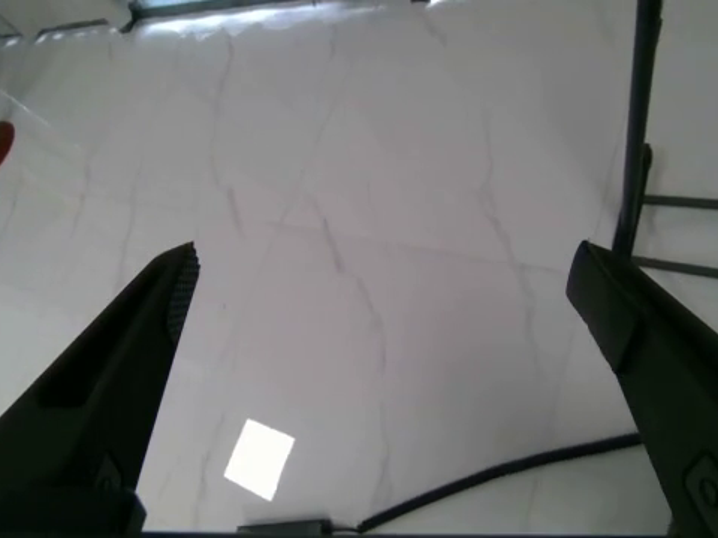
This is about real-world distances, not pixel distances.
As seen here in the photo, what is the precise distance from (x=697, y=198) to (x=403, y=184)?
66.2 centimetres

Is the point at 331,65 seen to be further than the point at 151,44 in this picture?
No

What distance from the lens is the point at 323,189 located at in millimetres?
1420

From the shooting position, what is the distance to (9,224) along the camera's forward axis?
6.553 ft

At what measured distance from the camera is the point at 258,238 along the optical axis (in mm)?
1433

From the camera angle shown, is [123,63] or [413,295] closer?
[413,295]

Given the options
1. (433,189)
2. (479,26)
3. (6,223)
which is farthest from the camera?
(6,223)

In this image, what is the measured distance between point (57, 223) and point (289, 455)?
140.3 centimetres

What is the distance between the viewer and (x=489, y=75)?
1.363 meters

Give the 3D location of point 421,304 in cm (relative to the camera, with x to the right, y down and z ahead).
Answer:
(14.7, 8.4, 115.3)

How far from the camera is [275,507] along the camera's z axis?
1.072 m

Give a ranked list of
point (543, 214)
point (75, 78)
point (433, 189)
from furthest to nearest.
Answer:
point (75, 78) > point (433, 189) > point (543, 214)

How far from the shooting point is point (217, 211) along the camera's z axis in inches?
60.94

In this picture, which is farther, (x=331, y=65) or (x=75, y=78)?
(x=75, y=78)

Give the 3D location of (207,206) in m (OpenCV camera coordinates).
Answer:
(-0.496, -0.202, 1.576)

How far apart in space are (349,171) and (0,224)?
1.632 m

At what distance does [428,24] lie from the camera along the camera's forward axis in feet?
5.041

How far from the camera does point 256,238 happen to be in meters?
1.436

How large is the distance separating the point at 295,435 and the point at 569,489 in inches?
22.91

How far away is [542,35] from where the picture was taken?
135.5 cm

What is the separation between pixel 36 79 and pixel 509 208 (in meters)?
2.575

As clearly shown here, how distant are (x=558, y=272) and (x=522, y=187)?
0.249 metres

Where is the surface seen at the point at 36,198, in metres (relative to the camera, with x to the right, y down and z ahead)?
(-1.361, -0.300, 1.999)
